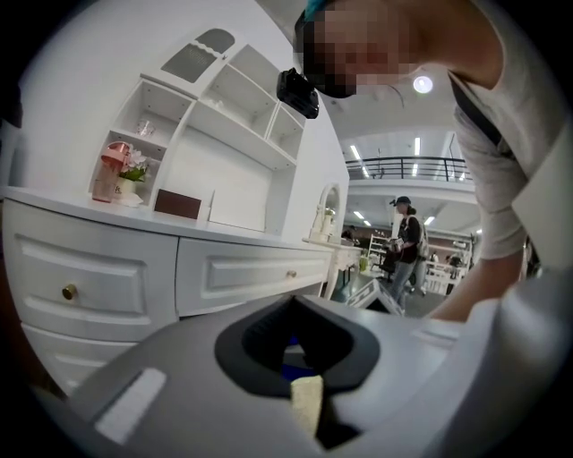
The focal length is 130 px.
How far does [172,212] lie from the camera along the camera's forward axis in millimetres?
482

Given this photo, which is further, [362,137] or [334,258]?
[362,137]

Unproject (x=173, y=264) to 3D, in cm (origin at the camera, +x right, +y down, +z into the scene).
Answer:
(-20.1, 5.7, 18.6)

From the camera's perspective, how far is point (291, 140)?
37.45 inches

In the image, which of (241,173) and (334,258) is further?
(334,258)

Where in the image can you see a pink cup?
(111, 170)

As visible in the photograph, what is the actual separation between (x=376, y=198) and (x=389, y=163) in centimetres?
143.6

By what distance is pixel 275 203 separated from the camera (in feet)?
3.215

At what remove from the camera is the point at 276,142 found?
101.0 centimetres

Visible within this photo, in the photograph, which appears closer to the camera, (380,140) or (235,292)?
(235,292)

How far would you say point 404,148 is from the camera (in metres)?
3.624

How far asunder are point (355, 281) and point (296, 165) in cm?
281.9

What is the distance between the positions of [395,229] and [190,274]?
4015 mm

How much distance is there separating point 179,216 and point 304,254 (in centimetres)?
54.6

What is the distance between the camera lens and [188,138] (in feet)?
1.836

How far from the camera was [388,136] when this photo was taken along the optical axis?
3.745 meters

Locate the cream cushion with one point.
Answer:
[308,402]

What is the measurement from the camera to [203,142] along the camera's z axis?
2.067 ft

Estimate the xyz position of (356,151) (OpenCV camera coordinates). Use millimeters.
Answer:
(2582, -3112, 4492)
